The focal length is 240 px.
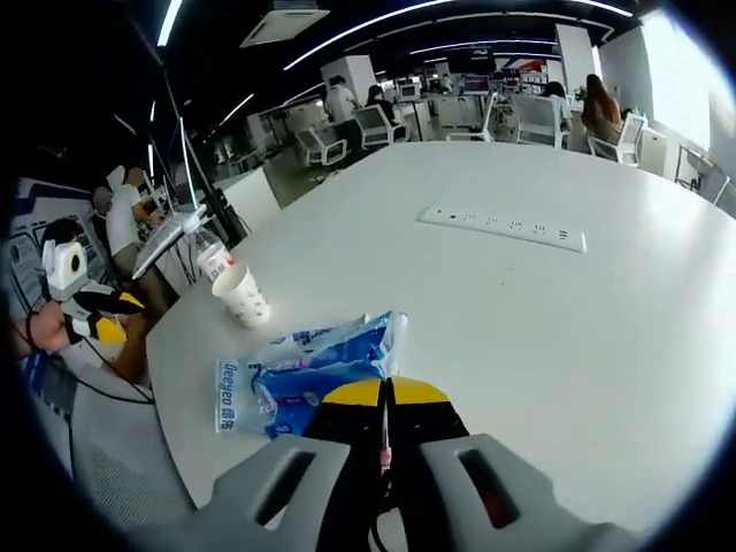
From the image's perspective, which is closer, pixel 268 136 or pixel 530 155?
pixel 530 155

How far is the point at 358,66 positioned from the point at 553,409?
5343 millimetres

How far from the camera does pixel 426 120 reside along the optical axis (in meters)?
3.594

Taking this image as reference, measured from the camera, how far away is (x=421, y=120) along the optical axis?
334.3 cm

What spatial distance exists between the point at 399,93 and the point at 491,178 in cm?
328.9

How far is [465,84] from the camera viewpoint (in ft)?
7.638

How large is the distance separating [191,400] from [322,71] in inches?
221.37

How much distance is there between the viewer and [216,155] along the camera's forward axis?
384.5 centimetres

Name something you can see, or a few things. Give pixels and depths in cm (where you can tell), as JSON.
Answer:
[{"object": "blue packet", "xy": [309, 370]}, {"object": "white table", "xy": [552, 334], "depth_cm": 19.9}]

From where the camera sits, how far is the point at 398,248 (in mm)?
376

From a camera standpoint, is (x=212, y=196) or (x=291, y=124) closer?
(x=212, y=196)

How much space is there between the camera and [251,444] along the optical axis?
0.182 meters

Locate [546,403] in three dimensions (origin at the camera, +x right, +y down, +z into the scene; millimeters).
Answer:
(148, 118, 152)

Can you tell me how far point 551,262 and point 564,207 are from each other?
17.7 centimetres

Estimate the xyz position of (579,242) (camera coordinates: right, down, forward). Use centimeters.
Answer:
(30.7, -4.1, 27.8)

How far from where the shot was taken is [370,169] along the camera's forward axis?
747 millimetres

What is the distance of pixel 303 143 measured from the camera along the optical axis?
280.2cm

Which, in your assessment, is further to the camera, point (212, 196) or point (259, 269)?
point (212, 196)
